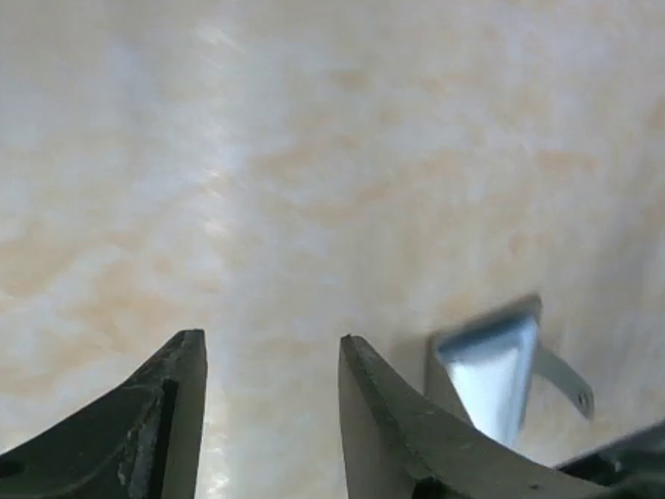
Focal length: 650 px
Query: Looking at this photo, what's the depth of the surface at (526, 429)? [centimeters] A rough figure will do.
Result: About 47 centimeters
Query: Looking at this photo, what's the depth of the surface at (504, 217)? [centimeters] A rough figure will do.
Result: About 36 centimeters
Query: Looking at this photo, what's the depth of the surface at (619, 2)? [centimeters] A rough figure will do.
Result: About 34 centimeters
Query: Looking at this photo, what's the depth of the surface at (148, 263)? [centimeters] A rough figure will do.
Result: About 25 centimeters
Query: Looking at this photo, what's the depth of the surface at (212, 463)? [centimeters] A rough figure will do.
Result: About 32 centimeters
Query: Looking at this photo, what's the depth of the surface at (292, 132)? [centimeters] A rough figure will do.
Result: About 27 centimeters
